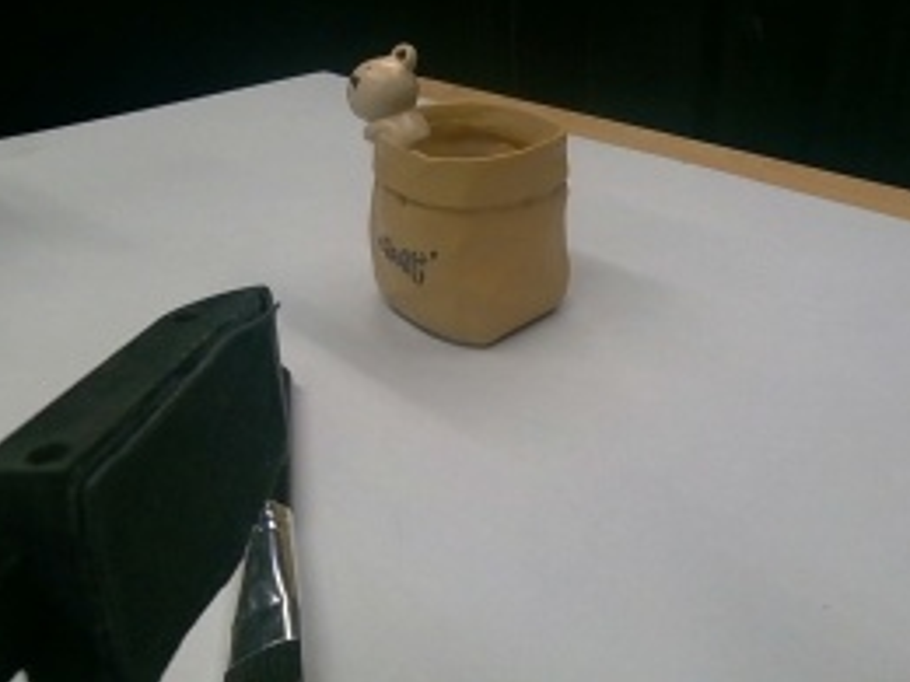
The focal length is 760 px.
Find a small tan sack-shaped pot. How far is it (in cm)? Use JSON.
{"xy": [470, 187], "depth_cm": 26.5}
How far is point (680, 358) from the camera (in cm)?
29.3
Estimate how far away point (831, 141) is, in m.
2.076
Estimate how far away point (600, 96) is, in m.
1.680
